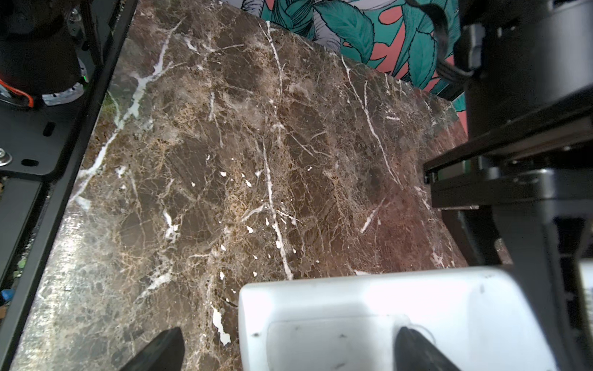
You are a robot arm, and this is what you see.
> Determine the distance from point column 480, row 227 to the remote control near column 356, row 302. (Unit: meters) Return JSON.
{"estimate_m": 0.072}
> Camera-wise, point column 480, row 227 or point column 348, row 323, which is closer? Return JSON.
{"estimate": "point column 348, row 323"}
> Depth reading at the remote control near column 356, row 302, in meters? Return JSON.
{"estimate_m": 0.103}
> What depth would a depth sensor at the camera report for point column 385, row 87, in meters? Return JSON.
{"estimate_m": 0.555}
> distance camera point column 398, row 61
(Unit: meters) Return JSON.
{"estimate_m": 0.634}
